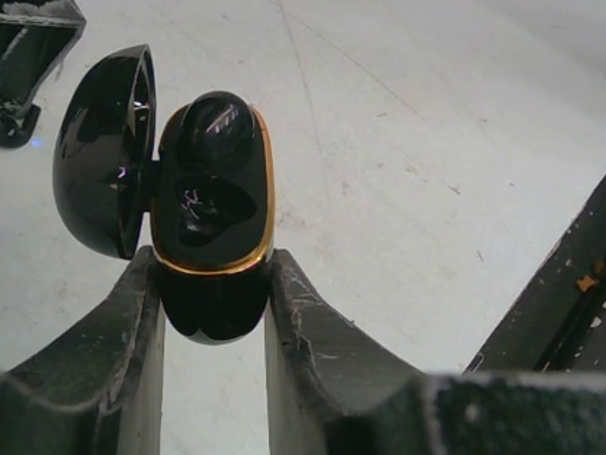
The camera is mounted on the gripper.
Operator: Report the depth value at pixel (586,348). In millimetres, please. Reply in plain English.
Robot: Its depth is about 315 millimeters.
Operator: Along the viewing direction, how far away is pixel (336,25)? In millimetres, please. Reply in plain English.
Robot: 389 millimeters.
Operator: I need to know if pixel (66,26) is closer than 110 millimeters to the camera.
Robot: no
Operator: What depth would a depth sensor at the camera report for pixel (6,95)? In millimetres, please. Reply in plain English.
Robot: 273 millimeters from the camera.
